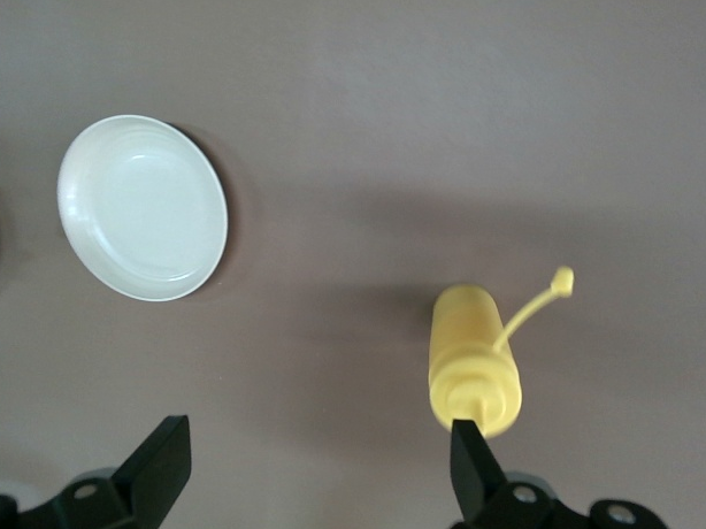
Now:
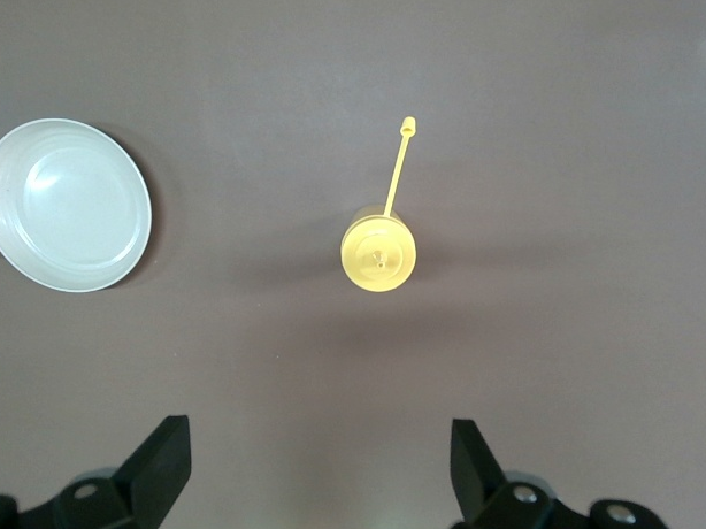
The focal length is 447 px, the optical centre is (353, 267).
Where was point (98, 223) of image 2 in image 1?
[169, 231]
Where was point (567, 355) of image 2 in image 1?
[644, 496]
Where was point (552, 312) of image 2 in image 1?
[642, 448]
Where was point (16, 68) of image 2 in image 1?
[117, 49]
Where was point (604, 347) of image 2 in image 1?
[693, 502]
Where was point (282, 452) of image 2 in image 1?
[306, 497]
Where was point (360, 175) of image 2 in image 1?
[464, 249]
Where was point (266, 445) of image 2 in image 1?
[292, 486]
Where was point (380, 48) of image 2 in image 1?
[527, 112]
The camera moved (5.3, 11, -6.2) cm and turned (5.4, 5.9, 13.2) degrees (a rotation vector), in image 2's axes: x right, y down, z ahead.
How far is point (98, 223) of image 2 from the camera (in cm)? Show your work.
In image 1: (169, 231)
Lens distortion: small
Corrected for the turn = (169, 231) rotated by (-5.4, -5.9, -13.2) degrees = (114, 323)
Disparity in y = 323 − 223 = 100 px
Pixels from centre = 323 − 267 = 56 px
Depth = (focal length × move down − pixels from centre × move ahead) ÷ disparity = (447 × 11 − 56 × (-6.2)) ÷ 100 = (4917 − (-347.2)) ÷ 100 = 5264.2 ÷ 100 = 52.6 cm
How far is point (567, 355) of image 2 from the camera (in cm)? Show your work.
In image 1: (644, 496)
Lens distortion: small
Corrected for the turn = (644, 496) rotated by (-5.4, -5.9, -13.2) degrees = (641, 467)
Disparity in y = 467 − 355 = 112 px
Pixels from centre = 467 − 267 = 200 px
Depth = (focal length × move down − pixels from centre × move ahead) ÷ disparity = (447 × 11 − 200 × (-6.2)) ÷ 112 = (4917 − (-1240)) ÷ 112 = 6157 ÷ 112 = 55.0 cm
